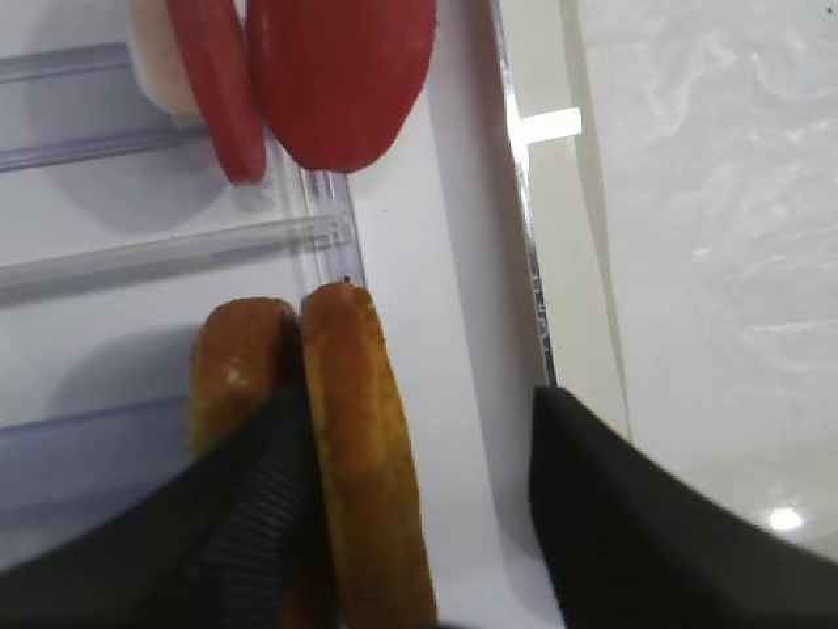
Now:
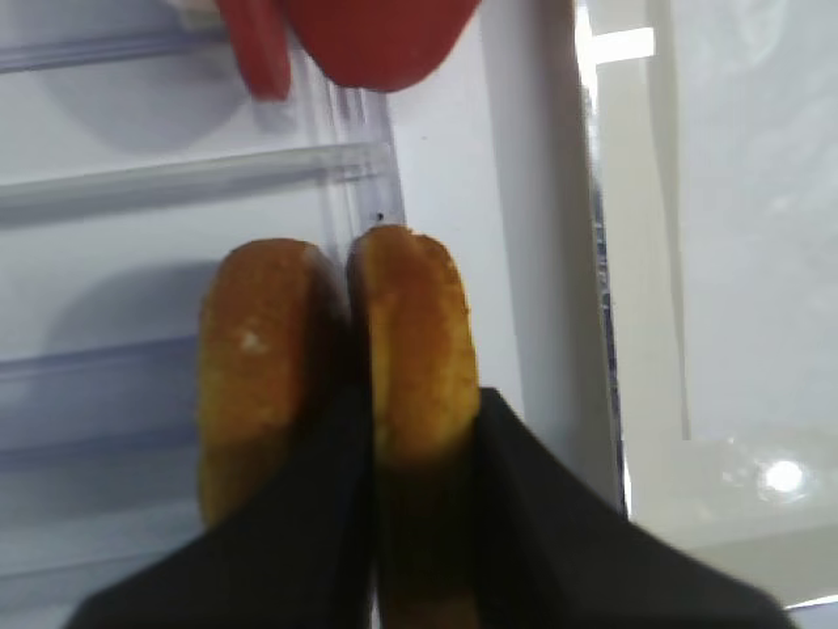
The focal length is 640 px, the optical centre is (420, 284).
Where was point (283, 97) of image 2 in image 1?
[258, 180]
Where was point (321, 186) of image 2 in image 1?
[294, 255]
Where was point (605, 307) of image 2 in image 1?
[546, 349]
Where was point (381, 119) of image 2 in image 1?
[346, 196]
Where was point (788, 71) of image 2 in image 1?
[694, 141]
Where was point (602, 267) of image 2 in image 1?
[541, 314]
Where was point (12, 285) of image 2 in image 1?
[17, 355]
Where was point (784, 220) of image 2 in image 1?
[705, 268]
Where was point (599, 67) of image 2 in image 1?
[530, 145]
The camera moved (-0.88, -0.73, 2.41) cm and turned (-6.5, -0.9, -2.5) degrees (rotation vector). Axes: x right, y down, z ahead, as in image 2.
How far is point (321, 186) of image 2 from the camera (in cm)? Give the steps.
Same point in image 1: (294, 255)
Lens distortion: small
Corrected for the turn = (294, 255) rotated by (6.5, 0.9, 2.5) degrees = (306, 176)
Parallax in x = 306 - 321 = -15 px
Pixels from centre = 306 - 420 = -114 px
Depth = (focal length × move right - pixels from centre × move ahead) / parallax = (640 × (-0.88) - (-114) × 2.41) / (-15) = (-563.2 - (-274.74)) / (-15) = -288.46 / (-15) = 19.2 cm
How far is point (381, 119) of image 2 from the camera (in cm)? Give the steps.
Same point in image 1: (346, 196)
Lens distortion: small
Corrected for the turn = (346, 196) rotated by (6.5, 0.9, 2.5) degrees = (360, 118)
Parallax in x = 360 - 381 = -21 px
Pixels from centre = 360 - 420 = -60 px
Depth = (focal length × move right - pixels from centre × move ahead) / parallax = (640 × (-0.88) - (-60) × 2.41) / (-21) = (-563.2 - (-144.6)) / (-21) = -418.6 / (-21) = 19.9 cm
